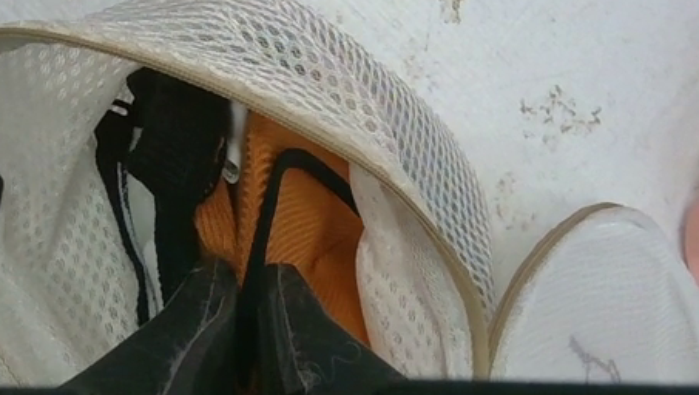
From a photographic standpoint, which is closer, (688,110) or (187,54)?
(187,54)

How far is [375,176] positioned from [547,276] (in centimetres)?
13.7

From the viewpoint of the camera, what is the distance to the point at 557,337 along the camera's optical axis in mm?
276

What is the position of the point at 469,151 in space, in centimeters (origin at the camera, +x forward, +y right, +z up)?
(29.3, 5.0, 1.9)

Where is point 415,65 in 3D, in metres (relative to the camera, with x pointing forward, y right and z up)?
(0.293, 0.027, 0.056)

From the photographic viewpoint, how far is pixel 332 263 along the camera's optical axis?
17.5 centimetres

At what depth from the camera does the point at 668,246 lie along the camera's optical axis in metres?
0.302

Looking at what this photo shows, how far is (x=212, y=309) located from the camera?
0.109m

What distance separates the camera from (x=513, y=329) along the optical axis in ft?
0.877

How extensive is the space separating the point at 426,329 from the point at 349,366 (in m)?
0.094

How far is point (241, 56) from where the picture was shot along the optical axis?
6.03 inches

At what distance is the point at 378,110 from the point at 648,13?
0.206 metres

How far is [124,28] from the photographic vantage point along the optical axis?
14.9 cm

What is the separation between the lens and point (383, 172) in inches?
6.32

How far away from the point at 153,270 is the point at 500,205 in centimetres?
16.0

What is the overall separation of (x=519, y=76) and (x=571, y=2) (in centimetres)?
4.6

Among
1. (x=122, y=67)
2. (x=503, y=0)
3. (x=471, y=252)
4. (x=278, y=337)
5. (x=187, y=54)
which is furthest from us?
(x=503, y=0)

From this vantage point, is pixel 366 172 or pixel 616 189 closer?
pixel 366 172

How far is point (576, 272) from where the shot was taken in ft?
0.917

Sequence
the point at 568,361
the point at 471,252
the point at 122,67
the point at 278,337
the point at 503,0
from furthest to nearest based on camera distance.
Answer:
the point at 503,0 > the point at 568,361 > the point at 471,252 > the point at 122,67 > the point at 278,337

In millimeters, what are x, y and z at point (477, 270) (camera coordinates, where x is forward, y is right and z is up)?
(188, 34, -20)

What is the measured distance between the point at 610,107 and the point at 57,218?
9.55 inches

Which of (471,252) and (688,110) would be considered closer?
(471,252)
